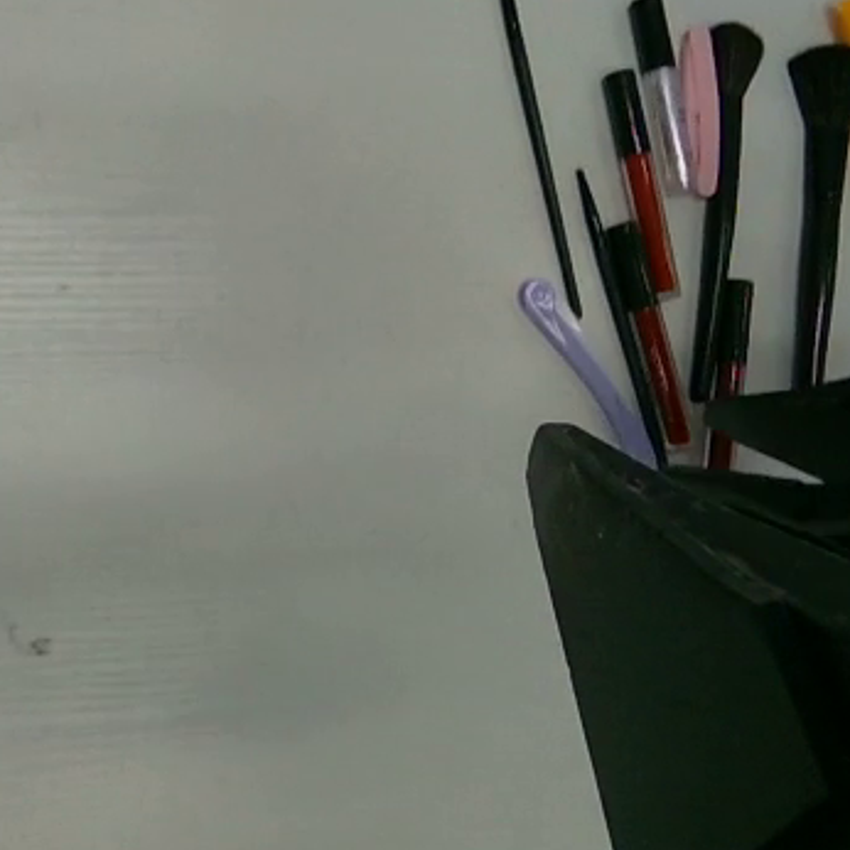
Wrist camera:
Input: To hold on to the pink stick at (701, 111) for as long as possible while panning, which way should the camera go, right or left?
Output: Right
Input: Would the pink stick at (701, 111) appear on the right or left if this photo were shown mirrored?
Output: Left
